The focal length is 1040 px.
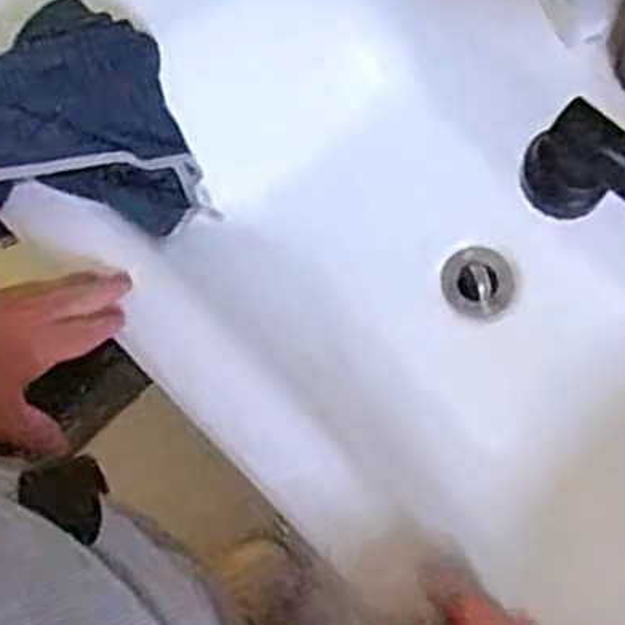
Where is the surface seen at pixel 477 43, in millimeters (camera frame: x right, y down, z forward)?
(130, -213, 812)

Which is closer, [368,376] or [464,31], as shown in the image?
[464,31]

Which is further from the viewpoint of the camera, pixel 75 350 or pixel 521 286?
pixel 521 286

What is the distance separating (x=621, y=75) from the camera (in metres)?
0.740

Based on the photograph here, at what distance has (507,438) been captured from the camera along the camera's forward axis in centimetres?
88.1

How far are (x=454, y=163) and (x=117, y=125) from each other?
274 millimetres

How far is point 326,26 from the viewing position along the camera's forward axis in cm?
82.3

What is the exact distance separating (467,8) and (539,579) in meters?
0.470

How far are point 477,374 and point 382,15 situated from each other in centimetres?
30.9

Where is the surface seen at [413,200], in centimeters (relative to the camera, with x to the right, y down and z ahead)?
(8.4, -9.3, 86.3)

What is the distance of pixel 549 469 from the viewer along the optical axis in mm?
866

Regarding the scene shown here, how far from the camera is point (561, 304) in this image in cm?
85.5

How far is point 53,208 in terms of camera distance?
0.771 meters

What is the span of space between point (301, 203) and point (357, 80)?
112 mm

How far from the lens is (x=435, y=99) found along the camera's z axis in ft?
2.748

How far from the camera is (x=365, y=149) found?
857 mm

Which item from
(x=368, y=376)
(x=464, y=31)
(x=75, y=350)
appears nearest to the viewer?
(x=75, y=350)

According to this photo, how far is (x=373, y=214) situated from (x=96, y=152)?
242 millimetres

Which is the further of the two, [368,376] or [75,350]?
[368,376]

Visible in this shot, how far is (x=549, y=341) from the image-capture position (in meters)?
0.865

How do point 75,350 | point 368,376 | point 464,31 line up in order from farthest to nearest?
point 368,376 > point 464,31 > point 75,350

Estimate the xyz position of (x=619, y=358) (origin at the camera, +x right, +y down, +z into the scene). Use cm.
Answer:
(25.5, 3.9, 84.5)

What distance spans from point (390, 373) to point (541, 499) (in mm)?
166
